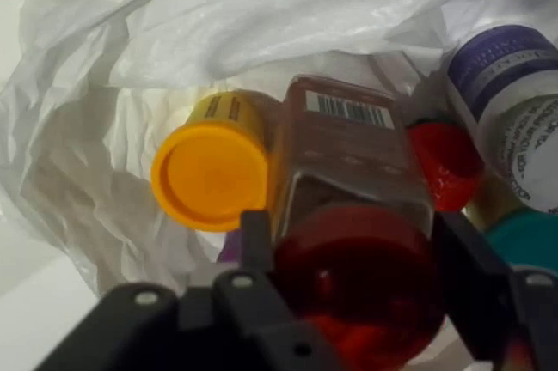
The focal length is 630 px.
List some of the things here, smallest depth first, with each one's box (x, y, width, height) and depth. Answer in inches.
- red plastic object: [408, 122, 77, 89], 10.1 in
- orange-lidded container: [151, 92, 117, 140], 10.4 in

